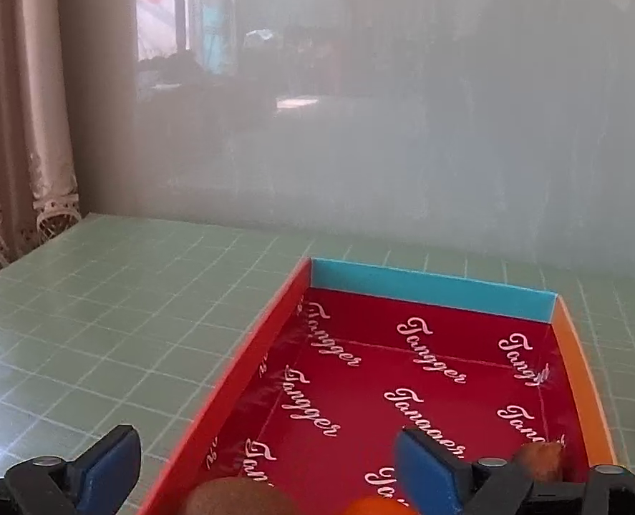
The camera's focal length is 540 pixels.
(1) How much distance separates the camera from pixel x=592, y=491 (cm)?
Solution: It's 8.2 cm away.
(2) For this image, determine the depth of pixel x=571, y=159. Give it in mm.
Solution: 462 mm or so.
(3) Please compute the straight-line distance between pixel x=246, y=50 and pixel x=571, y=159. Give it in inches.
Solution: Roughly 13.2 in.
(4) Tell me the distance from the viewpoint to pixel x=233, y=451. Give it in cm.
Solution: Close to 22.4 cm.
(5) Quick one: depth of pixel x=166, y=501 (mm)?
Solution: I'd estimate 156 mm.
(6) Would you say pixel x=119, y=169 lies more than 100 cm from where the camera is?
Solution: no
